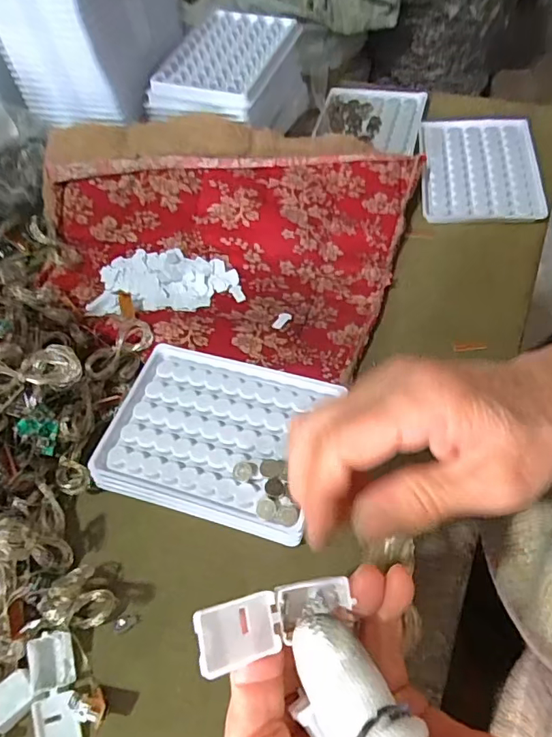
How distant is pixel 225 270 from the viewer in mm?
397

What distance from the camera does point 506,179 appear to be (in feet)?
1.429

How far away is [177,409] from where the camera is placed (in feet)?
1.031

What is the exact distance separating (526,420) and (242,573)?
0.545ft

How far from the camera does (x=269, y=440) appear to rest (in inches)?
11.55

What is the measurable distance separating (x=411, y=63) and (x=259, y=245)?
1.410 m

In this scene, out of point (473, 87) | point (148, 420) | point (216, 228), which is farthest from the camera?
point (473, 87)

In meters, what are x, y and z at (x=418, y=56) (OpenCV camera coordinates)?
(0.400, -0.852, 1.509)

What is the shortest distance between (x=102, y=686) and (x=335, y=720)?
0.513ft

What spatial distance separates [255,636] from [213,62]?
451 millimetres

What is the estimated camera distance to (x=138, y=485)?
293mm

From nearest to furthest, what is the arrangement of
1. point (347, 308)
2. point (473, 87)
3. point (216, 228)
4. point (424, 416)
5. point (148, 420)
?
1. point (424, 416)
2. point (148, 420)
3. point (347, 308)
4. point (216, 228)
5. point (473, 87)

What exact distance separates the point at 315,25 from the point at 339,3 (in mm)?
77

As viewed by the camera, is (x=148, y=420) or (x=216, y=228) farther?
(x=216, y=228)

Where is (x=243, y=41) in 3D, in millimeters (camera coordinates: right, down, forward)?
(-27, -277, 478)

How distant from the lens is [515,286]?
0.379m

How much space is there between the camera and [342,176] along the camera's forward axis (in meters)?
0.417

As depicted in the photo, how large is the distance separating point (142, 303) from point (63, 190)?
0.392 feet

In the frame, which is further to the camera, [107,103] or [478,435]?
[107,103]

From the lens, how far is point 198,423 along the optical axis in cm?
30.6

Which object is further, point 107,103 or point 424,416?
point 107,103

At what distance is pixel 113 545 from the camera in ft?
0.950

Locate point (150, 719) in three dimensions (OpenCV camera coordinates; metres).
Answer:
(-0.061, 0.170, 0.233)
